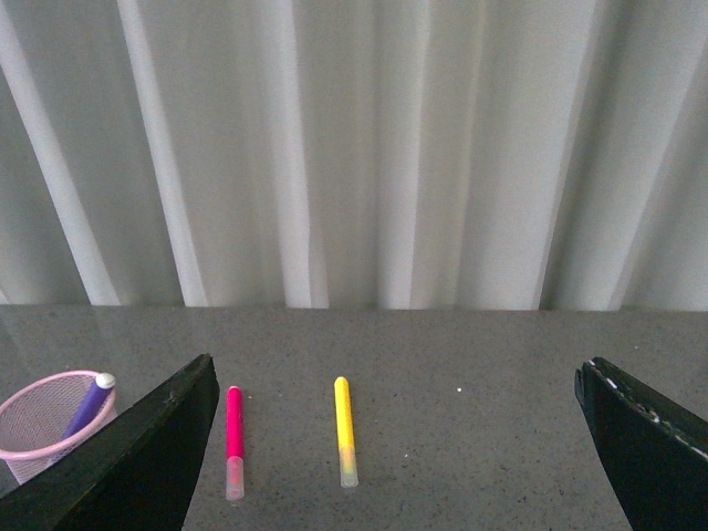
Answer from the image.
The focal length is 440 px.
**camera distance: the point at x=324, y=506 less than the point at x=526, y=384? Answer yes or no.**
Yes.

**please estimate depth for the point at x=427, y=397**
499 mm.

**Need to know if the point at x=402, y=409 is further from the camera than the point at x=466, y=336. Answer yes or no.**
No.

